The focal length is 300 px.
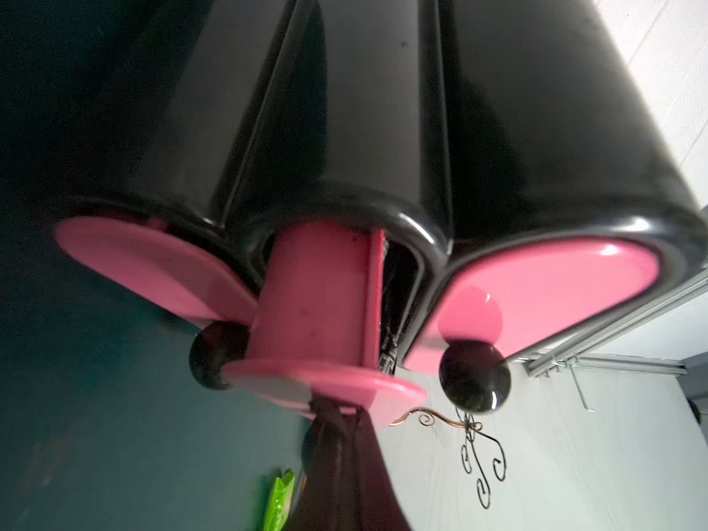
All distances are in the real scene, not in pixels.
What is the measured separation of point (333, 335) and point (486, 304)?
2.10 inches

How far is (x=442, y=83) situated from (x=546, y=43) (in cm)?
2.6

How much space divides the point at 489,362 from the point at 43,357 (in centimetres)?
15.8

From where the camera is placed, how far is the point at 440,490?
0.691 m

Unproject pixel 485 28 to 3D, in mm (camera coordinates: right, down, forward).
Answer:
(38, -64, 84)

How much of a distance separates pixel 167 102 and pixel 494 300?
10.4cm

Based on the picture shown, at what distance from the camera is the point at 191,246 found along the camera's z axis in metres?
0.076

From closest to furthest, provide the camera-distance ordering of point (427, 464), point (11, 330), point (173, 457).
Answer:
point (11, 330), point (173, 457), point (427, 464)

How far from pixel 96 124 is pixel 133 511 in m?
0.157

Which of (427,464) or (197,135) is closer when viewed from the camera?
(197,135)

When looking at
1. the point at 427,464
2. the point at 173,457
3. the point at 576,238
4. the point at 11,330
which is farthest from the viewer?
the point at 427,464

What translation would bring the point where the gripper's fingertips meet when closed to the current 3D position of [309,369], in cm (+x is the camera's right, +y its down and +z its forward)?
(-0.8, -2.7, -3.2)

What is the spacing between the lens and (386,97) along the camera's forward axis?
7.4cm

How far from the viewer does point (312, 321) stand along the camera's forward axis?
6.9 centimetres

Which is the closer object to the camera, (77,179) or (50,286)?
(77,179)

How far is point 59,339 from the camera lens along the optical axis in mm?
96

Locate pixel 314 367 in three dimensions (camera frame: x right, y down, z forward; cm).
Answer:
(-0.8, 2.1, 6.4)

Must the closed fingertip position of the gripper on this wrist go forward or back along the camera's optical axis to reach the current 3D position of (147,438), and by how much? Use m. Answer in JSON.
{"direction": "forward", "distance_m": 0.045}

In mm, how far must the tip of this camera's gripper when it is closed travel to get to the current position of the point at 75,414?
97

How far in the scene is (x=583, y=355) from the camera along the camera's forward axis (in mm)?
821

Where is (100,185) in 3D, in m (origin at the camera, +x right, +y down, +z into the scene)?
(-0.057, -0.017, 0.065)

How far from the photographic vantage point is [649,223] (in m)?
0.057

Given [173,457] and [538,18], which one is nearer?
[538,18]

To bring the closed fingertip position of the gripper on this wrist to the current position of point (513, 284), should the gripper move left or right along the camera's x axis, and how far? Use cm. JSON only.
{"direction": "right", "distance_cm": 4.4}

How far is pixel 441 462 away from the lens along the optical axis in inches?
28.35

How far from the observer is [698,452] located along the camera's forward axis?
28.55 inches

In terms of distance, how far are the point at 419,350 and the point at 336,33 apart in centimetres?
12.6
